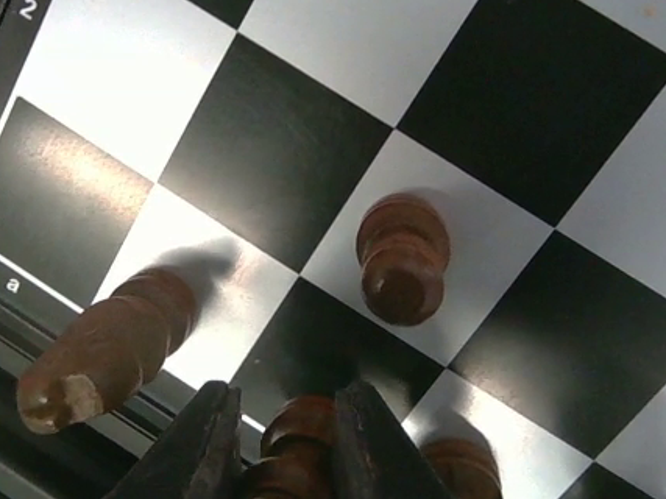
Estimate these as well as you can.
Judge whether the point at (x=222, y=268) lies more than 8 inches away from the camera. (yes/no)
no
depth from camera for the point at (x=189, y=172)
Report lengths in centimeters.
11.0 centimeters
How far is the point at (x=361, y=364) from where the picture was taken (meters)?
0.117 meters
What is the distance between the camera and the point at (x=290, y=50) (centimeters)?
10.1 centimeters
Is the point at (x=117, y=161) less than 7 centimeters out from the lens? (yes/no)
no
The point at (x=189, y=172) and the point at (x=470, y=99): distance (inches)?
2.0 inches
